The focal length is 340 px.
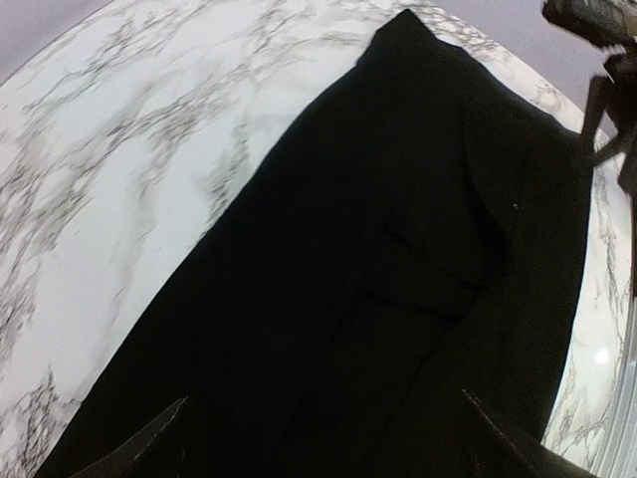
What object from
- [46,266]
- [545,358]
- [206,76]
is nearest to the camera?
[46,266]

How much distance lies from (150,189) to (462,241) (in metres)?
0.227

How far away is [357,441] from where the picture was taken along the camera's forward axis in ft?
0.576

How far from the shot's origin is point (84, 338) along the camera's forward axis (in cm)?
16.8

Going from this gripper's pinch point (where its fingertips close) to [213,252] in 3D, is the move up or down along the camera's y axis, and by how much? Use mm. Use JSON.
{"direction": "up", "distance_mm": 49}

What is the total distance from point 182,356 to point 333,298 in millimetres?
97

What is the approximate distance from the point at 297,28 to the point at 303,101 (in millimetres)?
112

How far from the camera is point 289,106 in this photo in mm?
258

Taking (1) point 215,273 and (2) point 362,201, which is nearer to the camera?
(1) point 215,273

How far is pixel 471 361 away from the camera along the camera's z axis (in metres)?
0.204

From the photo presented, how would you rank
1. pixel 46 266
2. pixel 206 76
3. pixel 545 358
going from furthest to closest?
pixel 206 76 → pixel 545 358 → pixel 46 266

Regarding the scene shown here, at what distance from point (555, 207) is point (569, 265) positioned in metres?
0.059

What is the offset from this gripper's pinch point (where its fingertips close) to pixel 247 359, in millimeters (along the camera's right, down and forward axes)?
(-45, 12, 88)

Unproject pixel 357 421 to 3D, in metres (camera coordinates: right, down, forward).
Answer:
(0.020, 0.104, 0.180)

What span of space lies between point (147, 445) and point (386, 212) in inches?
7.93

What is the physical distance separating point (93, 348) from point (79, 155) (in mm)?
147

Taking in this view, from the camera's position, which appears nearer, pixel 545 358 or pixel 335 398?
pixel 335 398

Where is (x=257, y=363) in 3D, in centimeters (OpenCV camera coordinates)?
(-3.9, 6.8, 18.2)

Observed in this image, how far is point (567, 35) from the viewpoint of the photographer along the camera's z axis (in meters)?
0.336

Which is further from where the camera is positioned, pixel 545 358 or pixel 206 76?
pixel 206 76

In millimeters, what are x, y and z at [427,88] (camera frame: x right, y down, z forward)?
(99, -151, 288)

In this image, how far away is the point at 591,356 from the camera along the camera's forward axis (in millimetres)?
234

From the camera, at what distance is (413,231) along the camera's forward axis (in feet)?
0.755

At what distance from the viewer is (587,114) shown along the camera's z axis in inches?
7.31

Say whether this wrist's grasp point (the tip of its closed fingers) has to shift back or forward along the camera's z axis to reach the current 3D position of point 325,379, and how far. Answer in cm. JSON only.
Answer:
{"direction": "forward", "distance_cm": 9.3}

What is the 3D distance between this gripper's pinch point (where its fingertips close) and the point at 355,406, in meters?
0.101

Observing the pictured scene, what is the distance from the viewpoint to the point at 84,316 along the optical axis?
0.172 m
